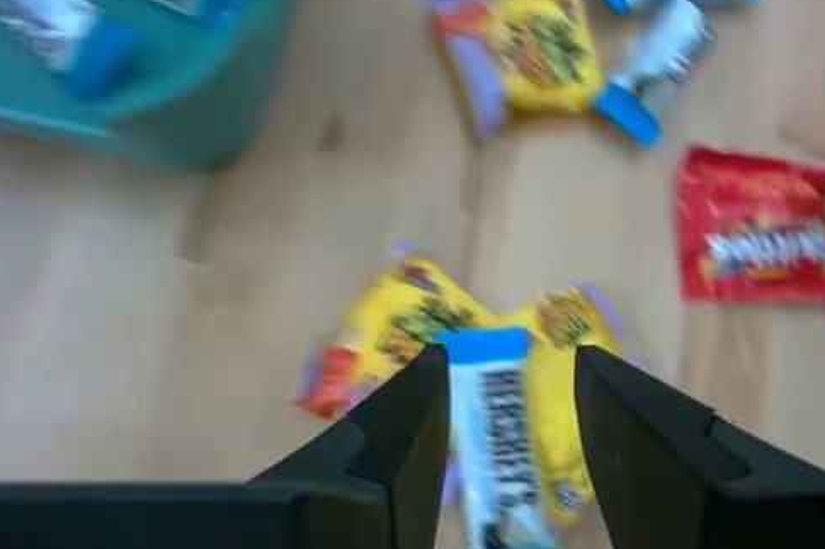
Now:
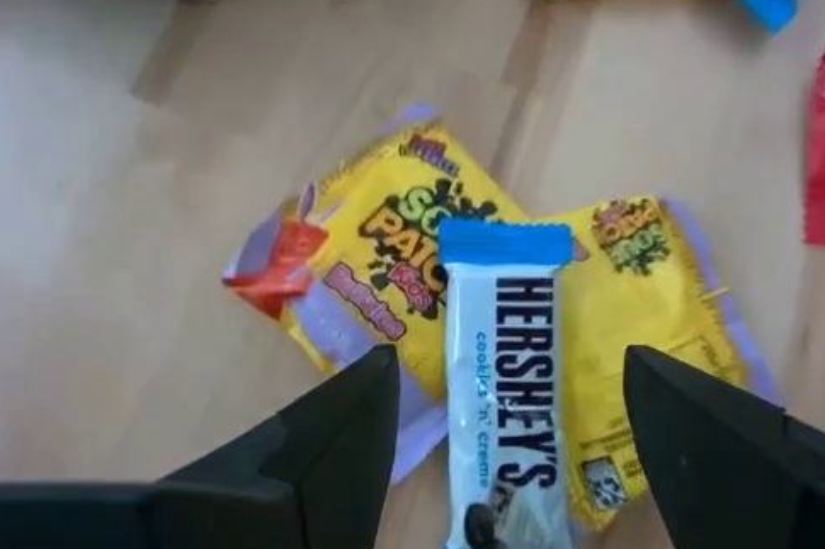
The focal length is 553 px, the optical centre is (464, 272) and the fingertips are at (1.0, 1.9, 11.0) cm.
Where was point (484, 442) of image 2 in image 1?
[486, 483]
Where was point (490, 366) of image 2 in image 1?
[483, 432]
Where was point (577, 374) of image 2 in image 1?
[542, 426]
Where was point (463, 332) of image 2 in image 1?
[462, 412]
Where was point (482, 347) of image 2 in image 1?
[476, 421]
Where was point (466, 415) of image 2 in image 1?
[472, 467]
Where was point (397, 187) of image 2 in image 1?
[398, 310]
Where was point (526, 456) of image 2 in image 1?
[515, 487]
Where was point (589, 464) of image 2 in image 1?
[557, 483]
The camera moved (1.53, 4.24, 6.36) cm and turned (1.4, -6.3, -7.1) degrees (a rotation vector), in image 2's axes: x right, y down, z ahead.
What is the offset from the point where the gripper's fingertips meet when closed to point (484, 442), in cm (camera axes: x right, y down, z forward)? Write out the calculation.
In image 1: (486, 483)
Lens distortion: small
Without the rotation = (486, 483) rotated by (-1.4, 6.3, 7.1) degrees = (520, 505)
Disparity in y = 505 − 442 = 63 px
Pixels from centre = 505 − 272 = 233 px
Depth = (focal length × move down − pixels from centre × move ahead) / disparity = (553 × 4.24 − 233 × 6.36) / 63 = (2344.72 − 1481.88) / 63 = 862.84 / 63 = 13.7 cm
Right of the camera = (x − centre x) × depth / focal length = (484 − 464) × 13.7 / 553 = 0.5 cm
Down from the camera = (y − centre y) × depth / focal length = (442 − 272) × 13.7 / 553 = 4.2 cm
Offset = (right, down, depth) − fingertips = (0.5, 4.2, 13.7) − (1.0, 1.9, 11.0) = (-0.5, 2.3, 2.7) cm
Between the fingers? no
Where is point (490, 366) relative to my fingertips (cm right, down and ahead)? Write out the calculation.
In image 1: (483, 432)
Lens distortion: small
Without the rotation = (483, 432) rotated by (-1.4, 6.3, 7.1) degrees = (523, 453)
Disparity in y = 453 − 366 = 87 px
Pixels from centre = 453 − 272 = 181 px
Depth = (focal length × move down − pixels from centre × move ahead) / disparity = (553 × 4.24 − 181 × 6.36) / 87 = (2344.72 − 1151.16) / 87 = 1193.56 / 87 = 13.7 cm
Right of the camera = (x − centre x) × depth / focal length = (490 − 464) × 13.7 / 553 = 0.6 cm
Down from the camera = (y − centre y) × depth / focal length = (366 − 272) × 13.7 / 553 = 2.3 cm
Offset = (right, down, depth) − fingertips = (0.6, 2.3, 13.7) − (1.0, 1.9, 11.0) = (-0.4, 0.4, 2.7) cm
Between the fingers? no
